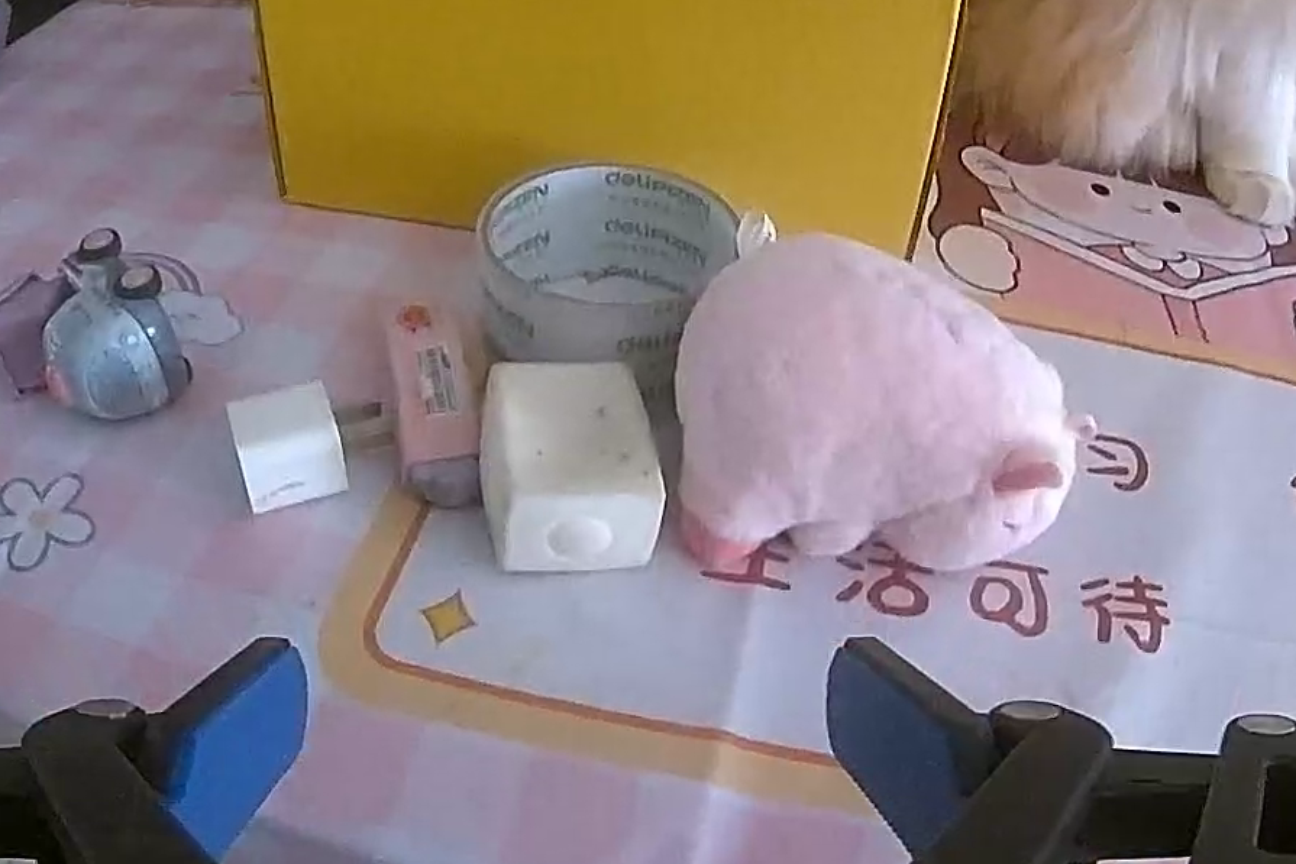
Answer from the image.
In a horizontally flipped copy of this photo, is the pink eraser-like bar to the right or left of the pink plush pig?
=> right
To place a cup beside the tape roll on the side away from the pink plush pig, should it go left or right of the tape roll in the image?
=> left
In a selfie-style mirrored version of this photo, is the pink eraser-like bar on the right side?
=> yes
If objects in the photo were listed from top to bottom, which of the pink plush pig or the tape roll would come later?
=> the pink plush pig
